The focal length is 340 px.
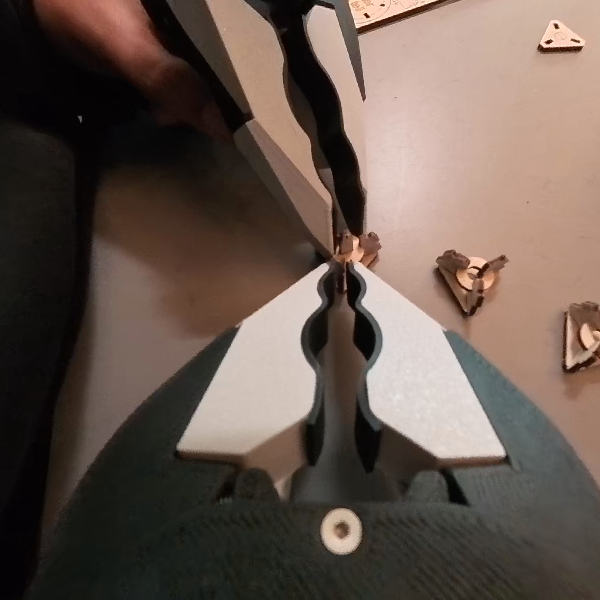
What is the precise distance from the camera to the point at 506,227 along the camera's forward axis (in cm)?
16.8

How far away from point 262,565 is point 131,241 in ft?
0.597

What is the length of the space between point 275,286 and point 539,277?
0.433 ft

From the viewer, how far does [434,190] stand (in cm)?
18.2

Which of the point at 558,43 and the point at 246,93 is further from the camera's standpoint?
the point at 558,43

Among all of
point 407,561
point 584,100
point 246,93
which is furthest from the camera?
point 584,100

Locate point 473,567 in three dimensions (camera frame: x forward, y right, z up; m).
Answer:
(0.044, 0.024, -0.036)

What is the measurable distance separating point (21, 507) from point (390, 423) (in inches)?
6.48

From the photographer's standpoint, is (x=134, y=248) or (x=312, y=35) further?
(x=134, y=248)

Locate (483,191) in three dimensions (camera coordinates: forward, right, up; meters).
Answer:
(0.177, 0.102, 0.061)

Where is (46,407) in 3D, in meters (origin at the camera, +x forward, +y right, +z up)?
(0.166, -0.109, -0.046)

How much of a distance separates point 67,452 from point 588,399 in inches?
8.89

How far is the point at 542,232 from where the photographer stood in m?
0.164

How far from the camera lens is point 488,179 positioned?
0.179m

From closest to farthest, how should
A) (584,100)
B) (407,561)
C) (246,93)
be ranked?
(407,561) < (246,93) < (584,100)

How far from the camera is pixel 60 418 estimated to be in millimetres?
167

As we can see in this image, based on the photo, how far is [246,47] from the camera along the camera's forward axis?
123 mm

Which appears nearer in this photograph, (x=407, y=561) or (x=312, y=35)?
(x=407, y=561)

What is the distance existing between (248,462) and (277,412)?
1.1cm

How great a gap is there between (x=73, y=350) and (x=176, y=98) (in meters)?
0.126

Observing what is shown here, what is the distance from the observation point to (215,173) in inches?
8.04

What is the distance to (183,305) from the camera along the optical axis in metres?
0.178

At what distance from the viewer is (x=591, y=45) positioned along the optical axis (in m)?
0.203
